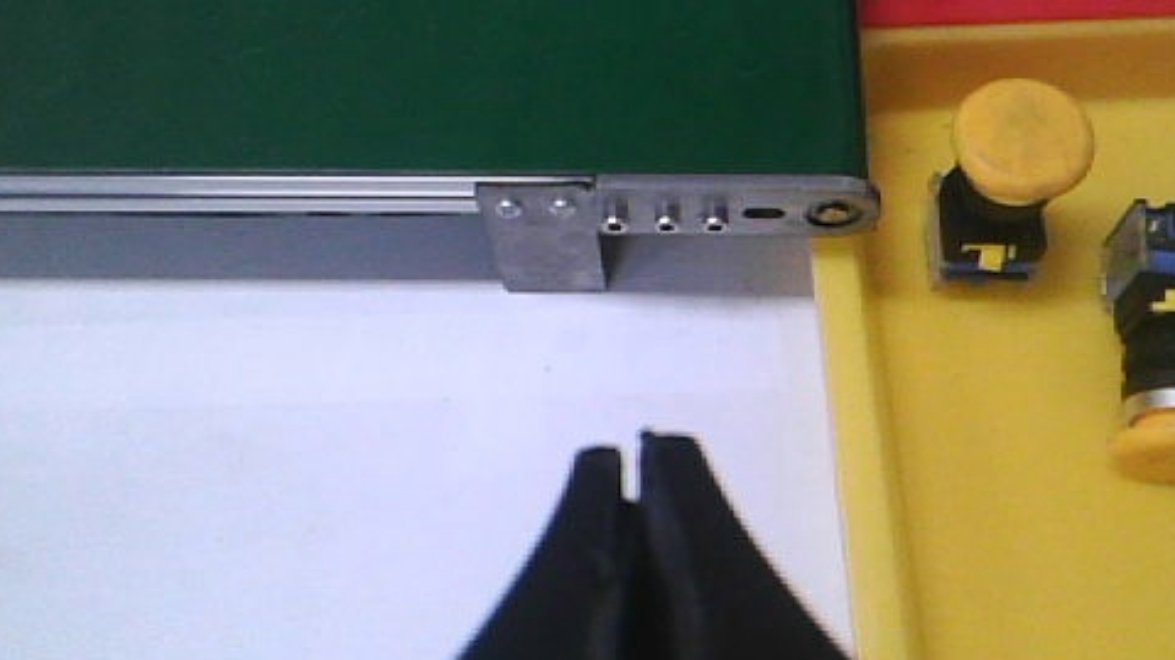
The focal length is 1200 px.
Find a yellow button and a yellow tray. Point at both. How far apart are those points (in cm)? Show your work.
Yellow button: pixel (1019, 136), depth ≈ 33.0 cm
Yellow tray: pixel (1156, 653), depth ≈ 33.7 cm
Offset in the image plane ≈ 14.8 cm
Depth offset = 33.7 - 33.0 = 0.7 cm
Straight-line distance = √(offset in the image plane² + depth offset²) = √(14.8² + 0.7²) = 14.8 cm
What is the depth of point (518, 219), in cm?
35.5
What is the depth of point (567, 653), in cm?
7.7
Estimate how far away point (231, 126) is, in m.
0.352
